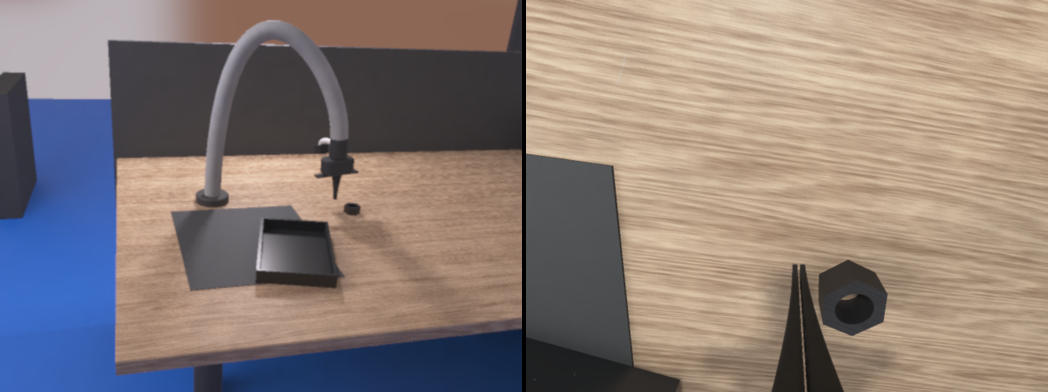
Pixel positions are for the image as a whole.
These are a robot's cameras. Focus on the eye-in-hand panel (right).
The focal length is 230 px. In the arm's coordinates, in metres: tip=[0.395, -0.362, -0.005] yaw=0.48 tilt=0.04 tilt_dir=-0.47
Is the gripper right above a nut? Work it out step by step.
Nut: at (857, 307)
Spot straight below the gripper: (795, 243)
Gap right in the picture ≈ 0.041 m
Gap up in the picture ≈ -0.045 m
Picture right, in the arm's axes = (cos(yaw), sin(yaw)) = (cos(0.48), sin(0.48)) = (0.887, 0.462)
Picture up, in the arm's axes = (-sin(yaw), cos(yaw)) = (-0.462, 0.887)
Move = gap right × picture right + gap up × picture up = 0.041 × (0.887, 0.462) + (-0.045) × (-0.462, 0.887) = (0.057, -0.021) m
New position = tip + move = (0.395, -0.362) + (0.057, -0.021) = (0.452, -0.383) m
Distance to move = √(0.057² + (-0.021)²) = 0.061 m
Lined up (within 0.02 m)? 0.061 ≥ 0.02, so no
